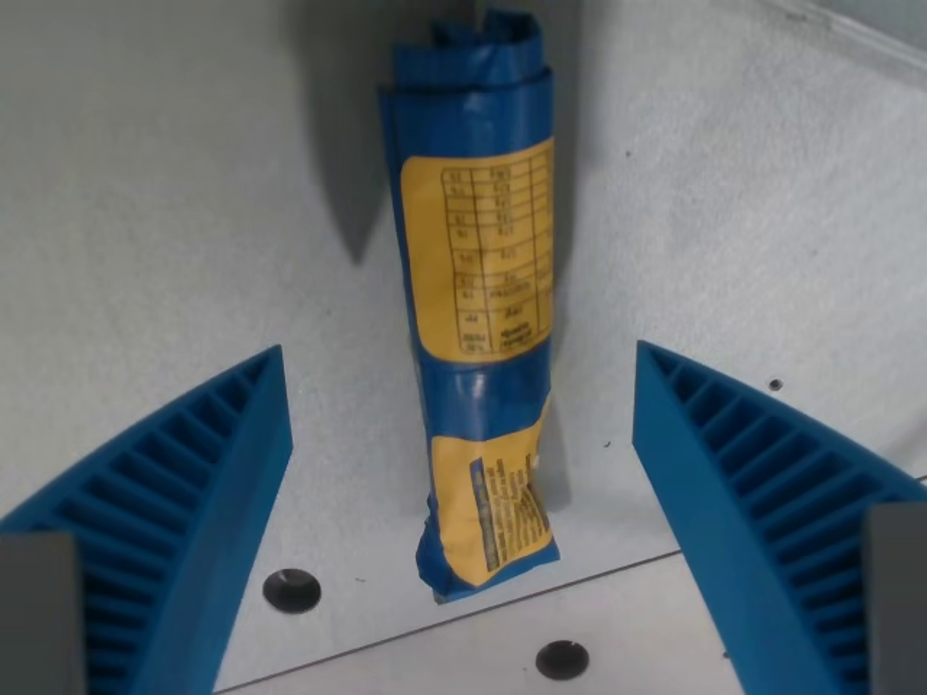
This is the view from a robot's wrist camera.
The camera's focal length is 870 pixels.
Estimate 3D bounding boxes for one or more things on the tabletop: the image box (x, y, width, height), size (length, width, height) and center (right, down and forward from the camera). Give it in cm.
blue plastic food package: [381, 12, 178, 587], [14.7, 3.7, 3.4], [0.3, -0.4, 22.0] cm

